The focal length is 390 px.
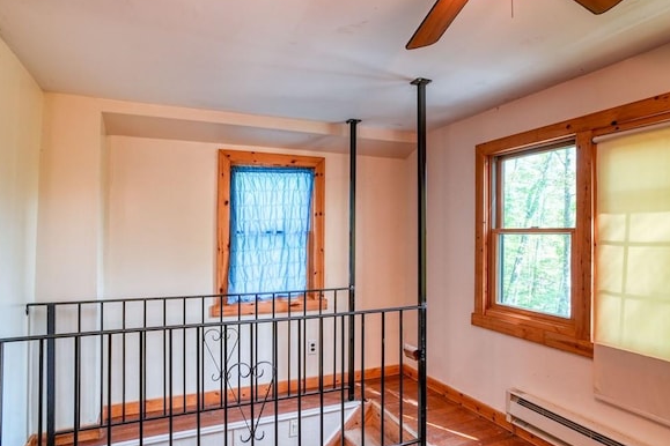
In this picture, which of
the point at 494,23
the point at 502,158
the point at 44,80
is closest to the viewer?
the point at 494,23

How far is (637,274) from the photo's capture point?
2.13m

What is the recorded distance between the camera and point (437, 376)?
3600 mm

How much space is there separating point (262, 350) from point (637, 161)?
10.5 feet

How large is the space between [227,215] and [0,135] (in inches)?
68.5

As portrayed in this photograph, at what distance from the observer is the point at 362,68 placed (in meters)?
2.31

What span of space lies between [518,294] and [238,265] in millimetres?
2367

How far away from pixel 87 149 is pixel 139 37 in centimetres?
123

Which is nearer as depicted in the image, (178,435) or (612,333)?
(612,333)

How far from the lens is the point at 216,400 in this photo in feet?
11.5

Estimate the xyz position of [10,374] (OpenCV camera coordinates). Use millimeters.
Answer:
(-1818, 853, 2264)

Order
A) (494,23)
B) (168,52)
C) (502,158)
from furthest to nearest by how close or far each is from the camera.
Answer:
(502,158) → (168,52) → (494,23)

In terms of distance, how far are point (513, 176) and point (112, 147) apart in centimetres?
324

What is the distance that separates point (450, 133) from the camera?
354 centimetres

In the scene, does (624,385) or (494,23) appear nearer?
(494,23)

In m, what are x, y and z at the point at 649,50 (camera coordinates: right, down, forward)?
(1.67, -0.92, 2.03)

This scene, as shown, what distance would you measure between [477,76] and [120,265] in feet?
10.0

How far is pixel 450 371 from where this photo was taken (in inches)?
135

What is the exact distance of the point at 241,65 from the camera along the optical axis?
2277 millimetres

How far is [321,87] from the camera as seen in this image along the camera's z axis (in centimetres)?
262

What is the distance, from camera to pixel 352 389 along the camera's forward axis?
3317mm

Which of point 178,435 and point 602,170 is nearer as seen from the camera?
point 602,170

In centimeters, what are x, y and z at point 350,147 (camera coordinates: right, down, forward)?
(14, -71, 363)
